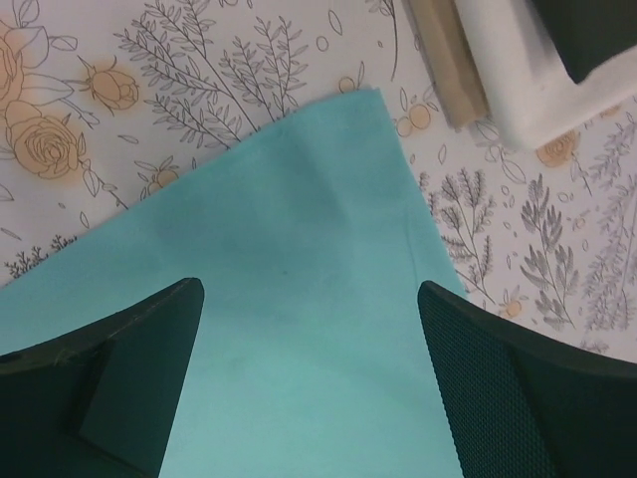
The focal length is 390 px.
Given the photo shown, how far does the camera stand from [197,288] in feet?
0.483

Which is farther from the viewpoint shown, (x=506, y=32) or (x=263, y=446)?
(x=263, y=446)

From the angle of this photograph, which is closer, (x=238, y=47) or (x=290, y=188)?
(x=238, y=47)

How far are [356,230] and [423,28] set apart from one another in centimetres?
10.3

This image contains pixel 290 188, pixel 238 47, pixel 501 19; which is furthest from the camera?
pixel 290 188

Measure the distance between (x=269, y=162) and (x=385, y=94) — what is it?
2.68 inches

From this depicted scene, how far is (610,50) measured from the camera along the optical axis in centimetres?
14.2

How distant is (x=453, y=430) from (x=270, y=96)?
0.155 m

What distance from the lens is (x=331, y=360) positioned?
230 millimetres

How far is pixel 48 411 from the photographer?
64mm

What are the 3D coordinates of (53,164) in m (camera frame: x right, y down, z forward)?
(-0.115, -0.035, 0.172)

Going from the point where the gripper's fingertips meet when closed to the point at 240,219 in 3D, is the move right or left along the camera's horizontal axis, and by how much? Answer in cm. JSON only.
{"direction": "left", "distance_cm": 3.4}

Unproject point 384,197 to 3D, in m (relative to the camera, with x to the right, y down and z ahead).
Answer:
(0.040, -0.024, 0.210)

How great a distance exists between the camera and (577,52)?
14.4 cm

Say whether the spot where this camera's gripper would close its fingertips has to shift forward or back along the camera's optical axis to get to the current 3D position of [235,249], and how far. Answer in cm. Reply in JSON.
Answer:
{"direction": "forward", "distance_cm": 5.0}

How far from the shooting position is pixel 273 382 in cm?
22.5

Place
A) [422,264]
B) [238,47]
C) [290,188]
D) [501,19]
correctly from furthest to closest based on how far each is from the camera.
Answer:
[422,264] → [290,188] → [238,47] → [501,19]

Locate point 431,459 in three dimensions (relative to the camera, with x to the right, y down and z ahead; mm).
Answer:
(84, 150, 268)

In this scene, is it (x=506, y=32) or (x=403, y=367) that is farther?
(x=403, y=367)

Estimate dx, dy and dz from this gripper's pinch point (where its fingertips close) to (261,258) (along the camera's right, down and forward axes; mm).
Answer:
(-24, -10, 55)

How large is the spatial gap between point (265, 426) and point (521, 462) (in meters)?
0.182

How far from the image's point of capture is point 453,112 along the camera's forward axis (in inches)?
7.83

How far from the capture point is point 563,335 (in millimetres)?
265

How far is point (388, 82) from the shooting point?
194 millimetres

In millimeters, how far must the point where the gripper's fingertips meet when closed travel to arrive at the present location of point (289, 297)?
66

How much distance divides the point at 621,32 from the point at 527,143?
53mm

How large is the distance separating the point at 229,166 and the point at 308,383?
0.434ft
